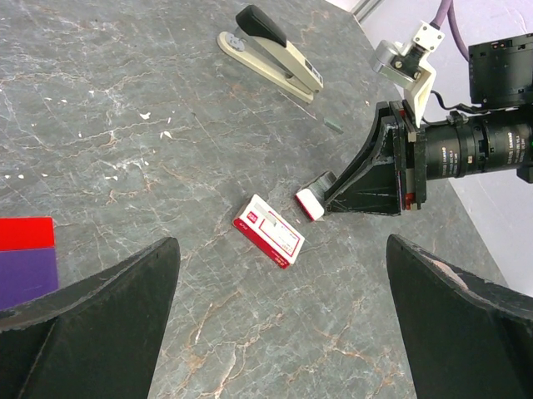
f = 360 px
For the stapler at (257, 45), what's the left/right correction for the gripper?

Left 34 millimeters

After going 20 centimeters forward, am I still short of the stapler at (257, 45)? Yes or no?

Yes

